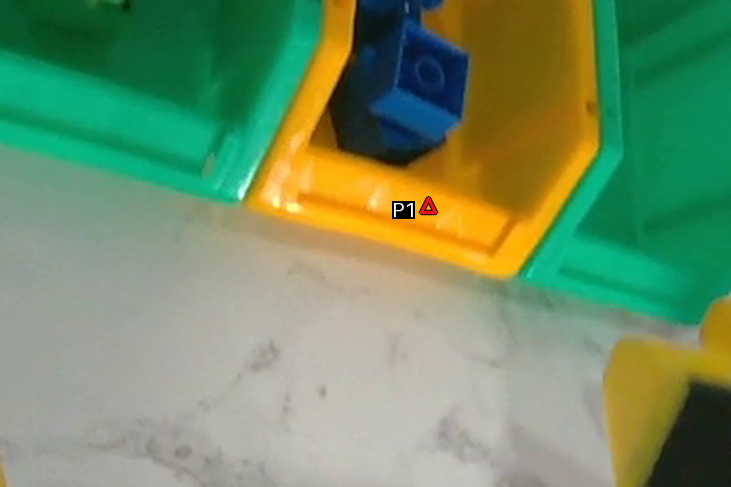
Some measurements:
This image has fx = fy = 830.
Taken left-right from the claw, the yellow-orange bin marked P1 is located 0.4 cm right.
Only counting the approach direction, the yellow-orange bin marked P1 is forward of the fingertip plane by 20.3 cm.
